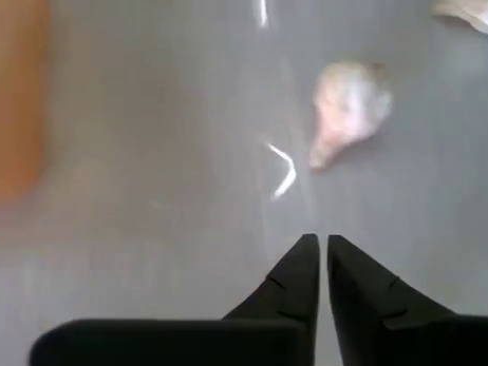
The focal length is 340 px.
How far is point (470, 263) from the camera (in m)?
0.193
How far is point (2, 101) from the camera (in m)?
0.175
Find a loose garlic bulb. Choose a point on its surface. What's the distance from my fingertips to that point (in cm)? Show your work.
Where the fingertips would meet: at (326, 252), depth ≈ 11.0 cm
Loose garlic bulb: at (345, 102), depth ≈ 18.0 cm
Ahead = object depth - fingertip depth = 18.0 - 11.0 = 7.0 cm
Right of the fingertips ≈ 1.7 cm
Down from the fingertips ≈ -6.6 cm
Distance = √(ahead² + right² + down²) = √(7.0² + 1.7² + (-6.6)²) = 9.8 cm
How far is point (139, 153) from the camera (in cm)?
20.8
